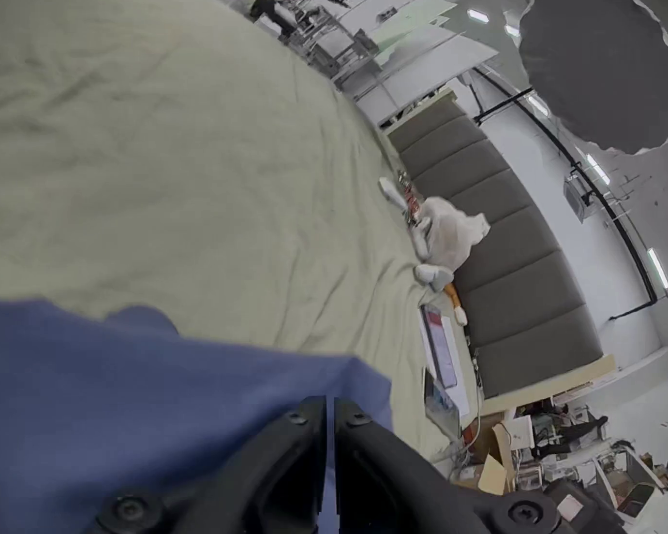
**how far away is the point at (295, 112) from the camera in this shot
In centimeters, please. Answer in JSON.**
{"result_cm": 46.1}

**how far away is the point at (267, 181) from the camera in this shot
In centimeters, please. Answer in JSON.**
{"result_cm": 29.2}

**how far away is the point at (370, 197) from the camera in this shot
In centimeters, please. Answer in JSON.**
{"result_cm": 53.9}

**how far away is the point at (326, 340) from the camera in this shot
In centimeters, please. Answer in JSON.**
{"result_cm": 24.8}

**how far away is the point at (325, 80) from the camera in this shot
In centimeters, please. Answer in JSON.**
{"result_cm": 84.3}

**how far away is the point at (337, 179) from the camera in this shot
In centimeters, please. Answer in JSON.**
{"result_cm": 45.2}

**Find the depth of the point at (540, 230). In centimeters, please. Answer in JSON.**
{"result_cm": 63.9}

